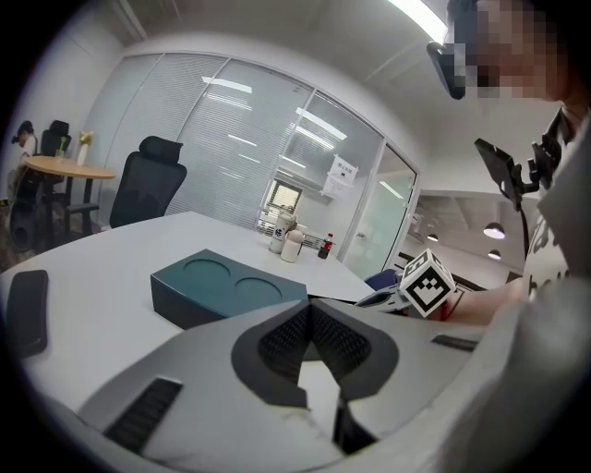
Query: how far is the spot at (218, 165) from the spot at (325, 193) in real life
Use metres. Leave out the unit.
Result: 1.13
Query: Camera-to-spot at (211, 238) range in metres? Leave out the unit.
Result: 0.49
Query: Estimate the distance between the camera and the spot at (218, 165). Use metres. Leave out the unit.
Result: 1.13
Query: how far away is the spot at (394, 149) from the camera in this shot
Use metres. Leave out the unit.
Result: 1.60
Query: i need the depth for the spot at (406, 220)
Use metres. Leave out the unit.
Result: 1.94
Query: Is it more than 2 metres from the camera to the spot at (305, 210)? (yes/no)
Result: no
Query: Where along the depth axis is the spot at (325, 193), counting from the camera in metres? Leave out the unit.
Result: 1.49
